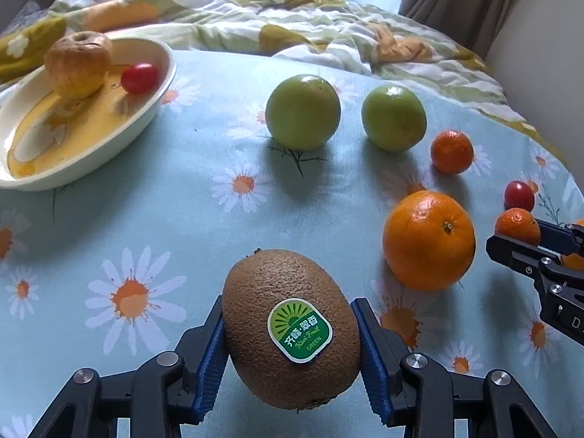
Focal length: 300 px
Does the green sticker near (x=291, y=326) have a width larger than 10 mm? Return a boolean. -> True
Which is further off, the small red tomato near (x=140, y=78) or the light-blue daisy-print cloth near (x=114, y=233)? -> small red tomato
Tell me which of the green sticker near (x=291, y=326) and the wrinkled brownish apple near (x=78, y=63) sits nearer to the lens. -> green sticker
